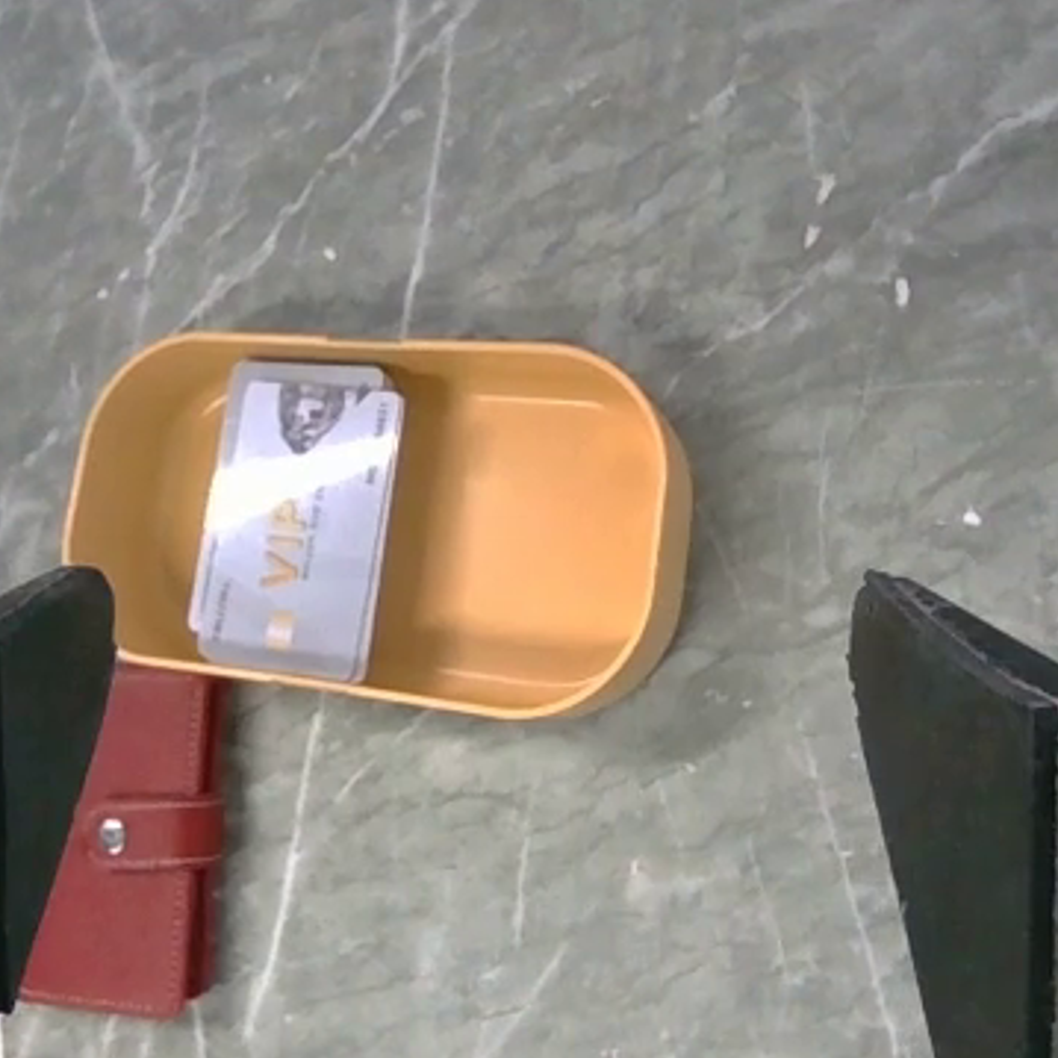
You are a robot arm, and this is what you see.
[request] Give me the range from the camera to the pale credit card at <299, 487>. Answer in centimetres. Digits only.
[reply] 38.4
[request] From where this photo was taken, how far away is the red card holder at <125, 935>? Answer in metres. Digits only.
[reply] 0.389
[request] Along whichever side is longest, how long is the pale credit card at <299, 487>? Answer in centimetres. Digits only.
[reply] 9.1
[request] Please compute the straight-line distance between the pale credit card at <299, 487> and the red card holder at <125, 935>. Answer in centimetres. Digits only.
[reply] 14.7
